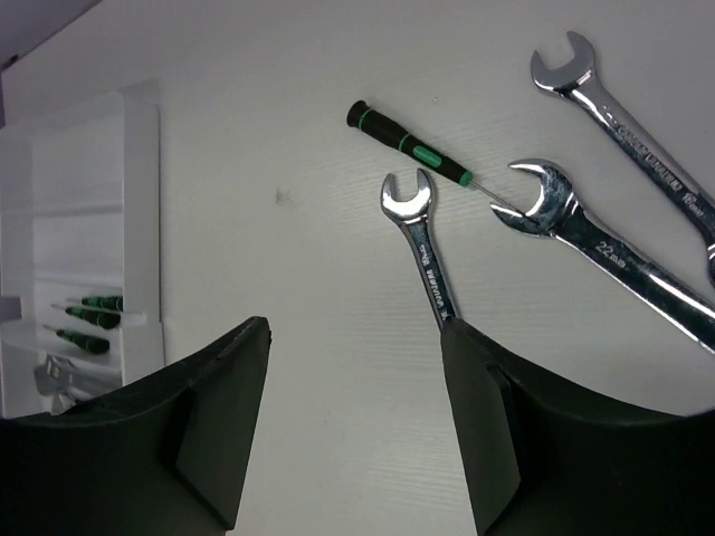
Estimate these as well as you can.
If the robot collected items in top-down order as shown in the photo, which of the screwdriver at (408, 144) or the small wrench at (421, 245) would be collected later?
The small wrench

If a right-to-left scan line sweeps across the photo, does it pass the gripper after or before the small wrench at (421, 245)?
After

